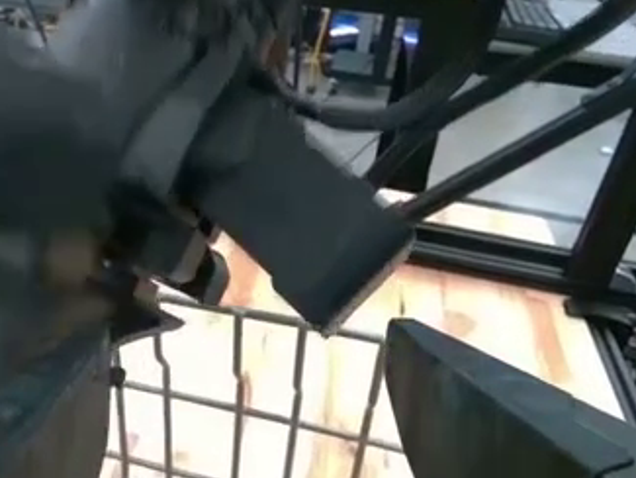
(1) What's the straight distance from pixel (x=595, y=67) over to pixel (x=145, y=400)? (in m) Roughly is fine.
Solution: 0.96
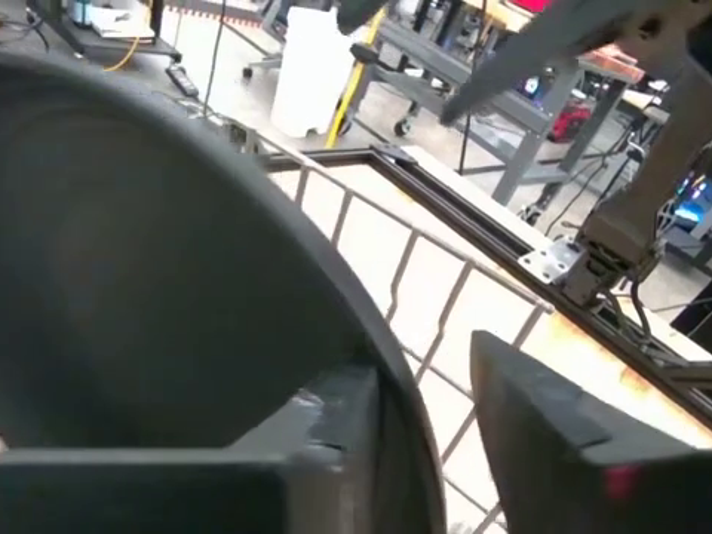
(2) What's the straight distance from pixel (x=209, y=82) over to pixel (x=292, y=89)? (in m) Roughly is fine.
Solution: 0.53
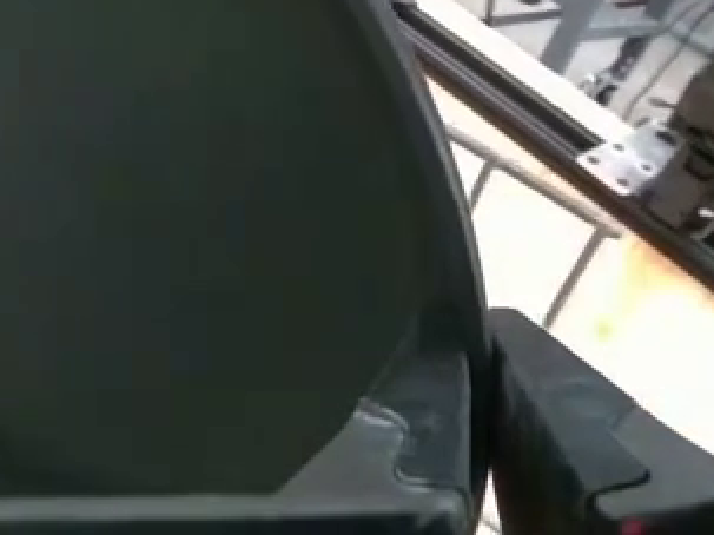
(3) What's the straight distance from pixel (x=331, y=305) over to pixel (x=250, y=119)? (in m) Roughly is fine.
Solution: 0.03
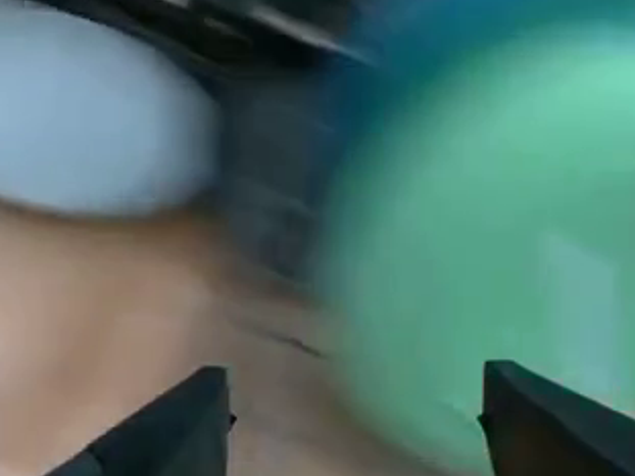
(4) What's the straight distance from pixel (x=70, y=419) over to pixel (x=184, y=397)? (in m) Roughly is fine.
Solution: 0.27
